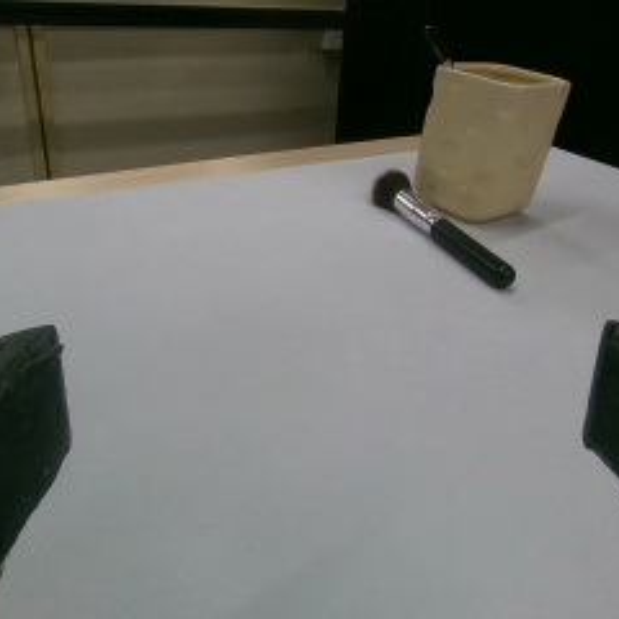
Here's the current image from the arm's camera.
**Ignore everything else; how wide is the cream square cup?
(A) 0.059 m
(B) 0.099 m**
B

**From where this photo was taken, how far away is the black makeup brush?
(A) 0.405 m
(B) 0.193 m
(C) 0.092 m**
A

